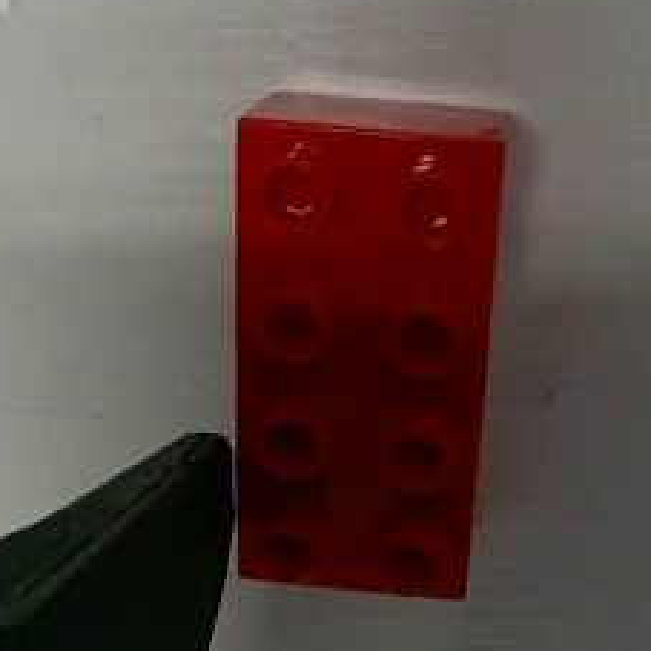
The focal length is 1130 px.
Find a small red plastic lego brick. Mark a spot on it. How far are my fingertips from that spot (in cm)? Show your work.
Where the fingertips would meet: pixel (454, 464), depth ≈ 14.9 cm
Small red plastic lego brick: pixel (365, 199), depth ≈ 13.3 cm
Forward = object depth − fingertip depth = 13.3 − 14.9 = -1.6 cm
Right of the fingertips ≈ -1.0 cm
Down from the fingertips ≈ -3.3 cm
Distance = √(forward² + right² + down²) = √((-1.6)² + (-1.0)² + (-3.3)²) = 3.8 cm
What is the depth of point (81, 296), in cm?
16.0
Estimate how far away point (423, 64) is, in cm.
14.6
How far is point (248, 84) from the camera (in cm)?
14.8
